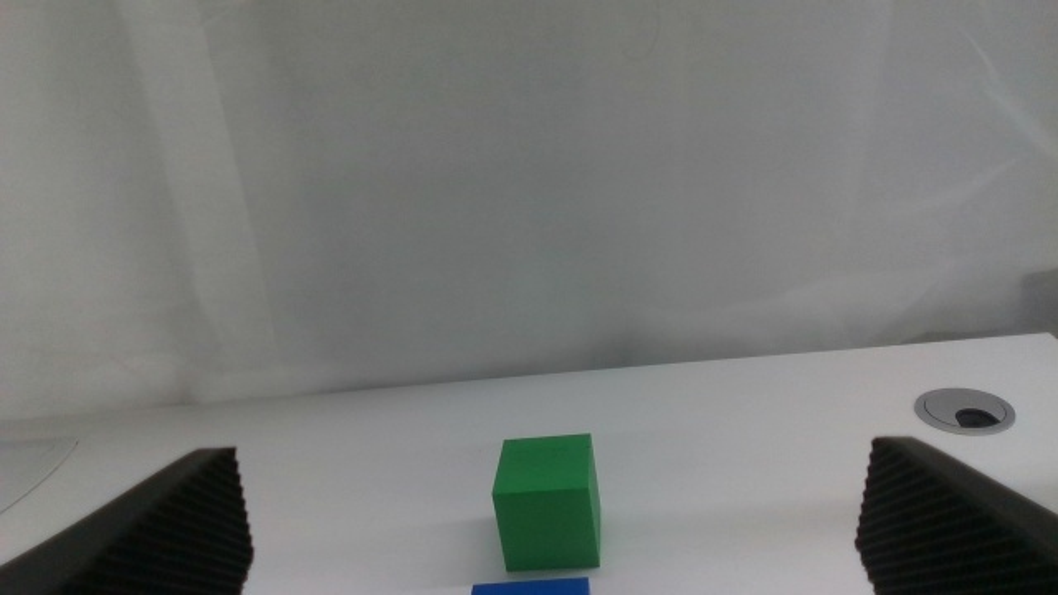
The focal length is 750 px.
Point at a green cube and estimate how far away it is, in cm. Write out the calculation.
Location: (546, 488)
Endpoints: (495, 507), (597, 500)
Span in the image = √((597 − 495)² + (507 − 500)²) = 102 px
Real span ≈ 5.2 cm
Depth = focal length × real span / span in the image = 750 × 5.2 / 102 = 38.2 cm
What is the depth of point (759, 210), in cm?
56.9
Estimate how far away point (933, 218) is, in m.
0.574
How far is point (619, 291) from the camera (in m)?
0.595
